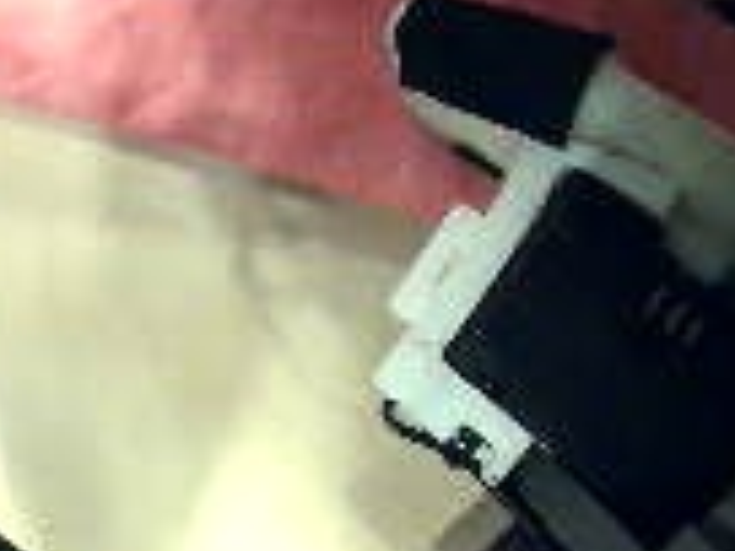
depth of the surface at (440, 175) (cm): 8.1
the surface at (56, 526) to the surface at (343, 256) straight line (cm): 16.9
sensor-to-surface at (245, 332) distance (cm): 9.2
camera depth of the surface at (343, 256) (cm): 8.7
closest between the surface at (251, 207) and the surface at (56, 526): surface at (251, 207)
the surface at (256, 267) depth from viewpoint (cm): 8.9
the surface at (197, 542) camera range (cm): 10.6
